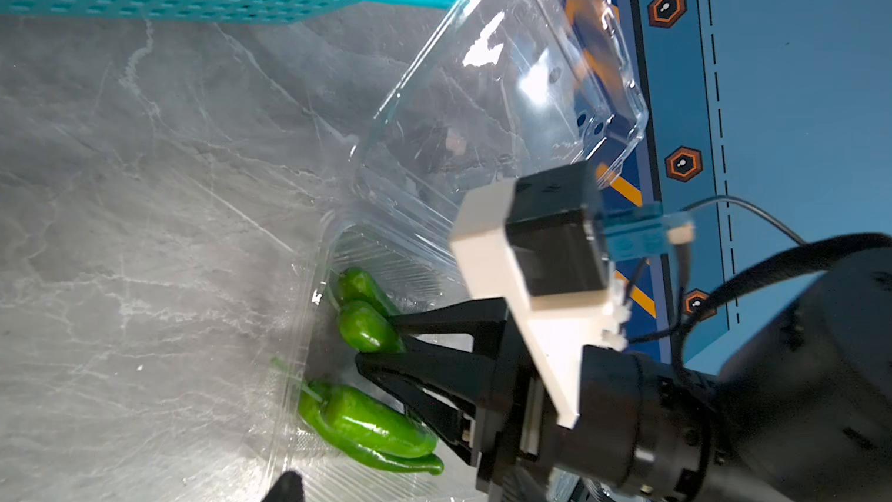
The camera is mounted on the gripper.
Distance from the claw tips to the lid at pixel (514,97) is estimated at 0.409 m.
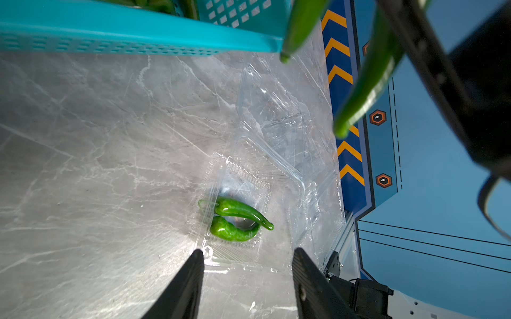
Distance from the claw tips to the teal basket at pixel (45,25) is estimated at 0.120 m.
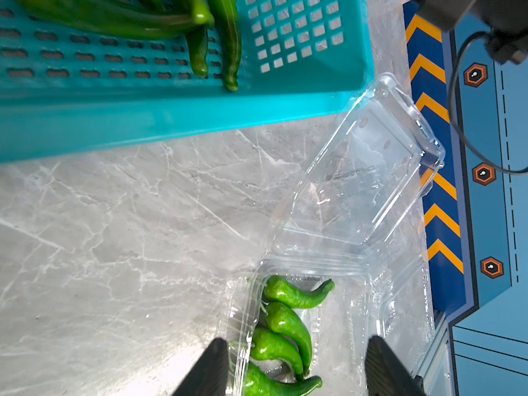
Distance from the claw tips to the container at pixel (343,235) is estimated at 0.279 m.
